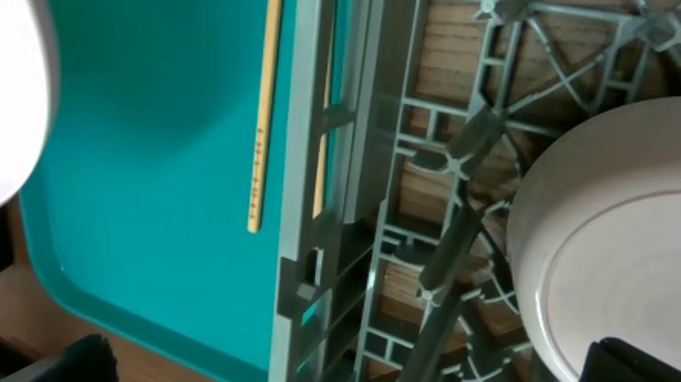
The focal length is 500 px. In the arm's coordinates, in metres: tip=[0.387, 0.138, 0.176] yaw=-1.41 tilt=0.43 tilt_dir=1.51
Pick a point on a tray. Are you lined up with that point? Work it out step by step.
Tray: at (152, 265)
Where the gripper would land: (495, 145)
Error right in the image ≈ -0.255 m
Error up in the image ≈ -0.130 m
Image right, in the arm's axes = (cos(yaw), sin(yaw)) = (cos(-1.41), sin(-1.41)) = (0.160, -0.987)
Image up, in the arm's axes = (-sin(yaw), cos(yaw)) = (0.987, 0.160)
Move = error right · image right + error up · image up = -0.255 · (0.160, -0.987) + (-0.130) · (0.987, 0.160) = (-0.169, 0.231) m
New position = tip + move = (0.387, 0.138) + (-0.169, 0.231) = (0.218, 0.369) m
Length of the move = √((-0.169)² + 0.231²) = 0.286 m
Lined up (within 0.02 m)? 0.286 ≥ 0.02, so no
